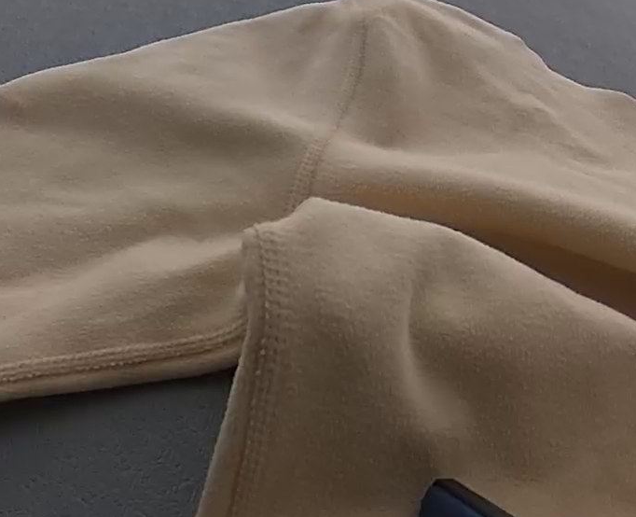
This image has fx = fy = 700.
I want to know how far the spot at <562, 482> is from the camera.
[A] 36 millimetres
[B] 18 millimetres
[C] 147 millimetres
[D] 72 millimetres
Answer:
[C]
camera to the spot at <496, 300> distance pls
[A] 644 millimetres
[B] 69 millimetres
[C] 146 millimetres
[D] 306 millimetres
Answer:
[C]
Judging from the image, how far is the spot at <371, 508> from the spot at <615, 78>?
[A] 413 millimetres
[B] 223 millimetres
[C] 120 millimetres
Answer:
[B]
Guess how far the spot at <459, 413> is from the lens.
[A] 143 millimetres
[B] 91 millimetres
Answer:
[A]
If I'm looking through this camera, how far away is the spot at <371, 508>?
[A] 82 millimetres
[B] 228 millimetres
[C] 137 millimetres
Answer:
[C]
